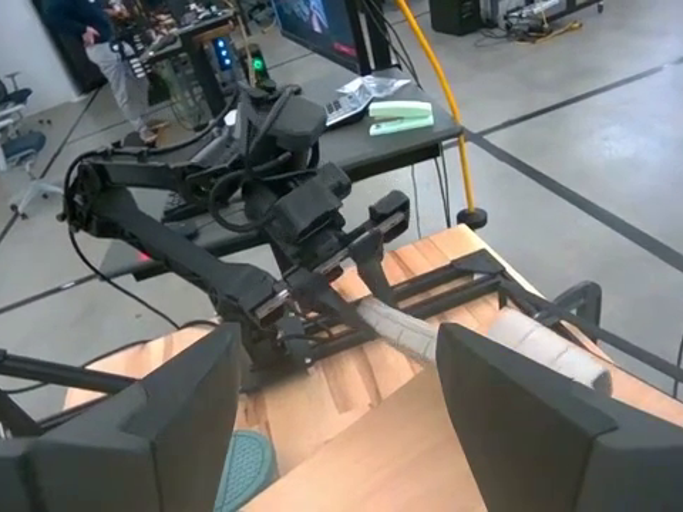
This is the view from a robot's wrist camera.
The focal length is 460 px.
the point at [100, 124] minus the point at [579, 262] depth (cm): 290.8
the point at [278, 172] minus the point at [466, 374] depth (cm): 33.5
the point at [158, 344] minus the point at [322, 127] depth (cm): 37.6
